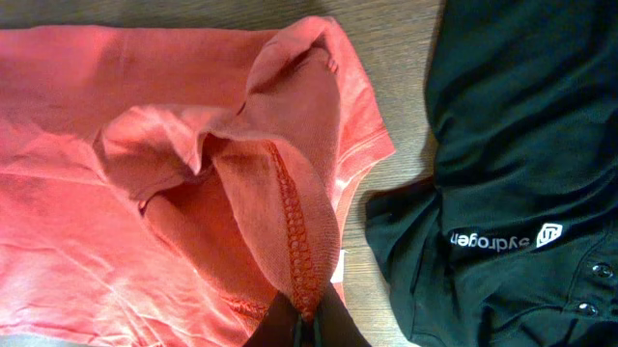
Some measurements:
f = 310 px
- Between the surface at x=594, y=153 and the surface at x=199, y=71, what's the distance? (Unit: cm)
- 30 cm.
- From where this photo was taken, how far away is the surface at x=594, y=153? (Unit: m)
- 0.22 m.
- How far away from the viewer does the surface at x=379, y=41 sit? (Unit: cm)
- 23 cm.
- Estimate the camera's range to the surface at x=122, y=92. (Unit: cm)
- 28 cm.
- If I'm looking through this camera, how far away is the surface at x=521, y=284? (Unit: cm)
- 27 cm.
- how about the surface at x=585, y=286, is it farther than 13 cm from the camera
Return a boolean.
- True
